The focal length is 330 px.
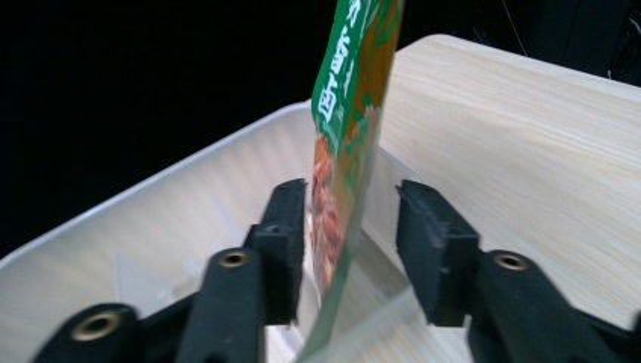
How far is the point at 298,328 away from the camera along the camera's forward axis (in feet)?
0.730

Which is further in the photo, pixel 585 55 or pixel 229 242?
pixel 585 55

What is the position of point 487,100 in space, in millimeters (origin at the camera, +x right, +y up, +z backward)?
(172, 83, -336)

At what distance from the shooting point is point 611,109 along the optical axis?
285mm

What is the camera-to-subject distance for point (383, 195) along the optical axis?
0.741 ft

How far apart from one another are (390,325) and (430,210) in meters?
0.152

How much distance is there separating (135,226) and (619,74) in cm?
147.1

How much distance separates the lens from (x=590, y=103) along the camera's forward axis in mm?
297

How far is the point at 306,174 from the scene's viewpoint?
281 mm

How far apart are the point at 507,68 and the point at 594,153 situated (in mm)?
149

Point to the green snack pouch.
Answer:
(351, 114)

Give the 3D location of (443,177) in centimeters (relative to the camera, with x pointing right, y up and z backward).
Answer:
(10.6, 0.3, -28.1)

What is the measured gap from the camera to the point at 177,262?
25.5 cm

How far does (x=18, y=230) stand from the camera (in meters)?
0.695

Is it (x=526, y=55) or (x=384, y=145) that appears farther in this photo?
(x=526, y=55)

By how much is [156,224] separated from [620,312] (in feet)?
0.967

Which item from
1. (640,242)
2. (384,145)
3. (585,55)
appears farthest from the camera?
(585,55)

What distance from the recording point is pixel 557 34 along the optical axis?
3.770ft
